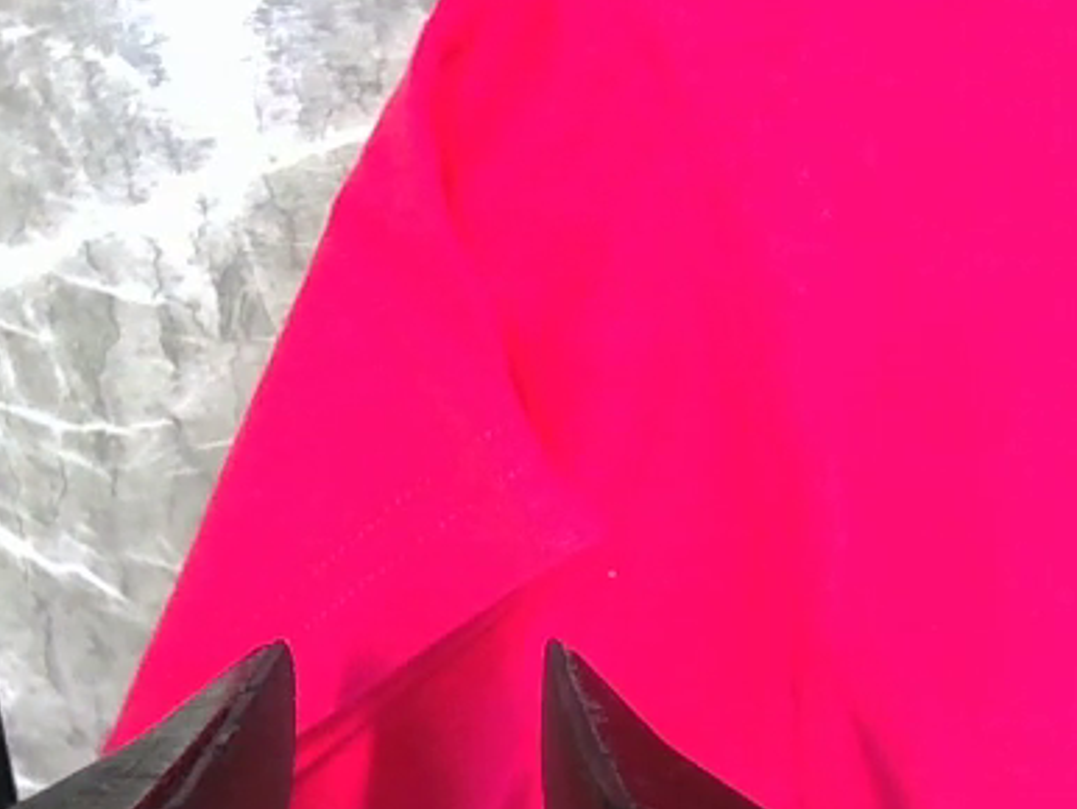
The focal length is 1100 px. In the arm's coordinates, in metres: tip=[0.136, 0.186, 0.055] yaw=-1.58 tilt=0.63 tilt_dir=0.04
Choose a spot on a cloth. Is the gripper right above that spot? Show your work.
Cloth: at (804, 327)
Going straight down, the gripper lands at: (432, 587)
Gap right in the image ≈ 0.061 m
Gap up in the image ≈ 0.045 m
Image right, in the arm's axes = (cos(yaw), sin(yaw)) = (cos(-1.58), sin(-1.58)) = (-0.009, -1.000)
Image up, in the arm's axes = (-sin(yaw), cos(yaw)) = (1.000, -0.009)
Move = gap right × image right + gap up × image up = 0.061 × (-0.009, -1.000) + 0.045 × (1.000, -0.009) = (0.044, -0.061) m
Target = tip + move = (0.136, 0.186) + (0.044, -0.061) = (0.180, 0.125) m
Distance to move = √(0.044² + (-0.061)²) = 0.075 m
Lined up (within 0.02 m)? 0.075 ≥ 0.02, so no
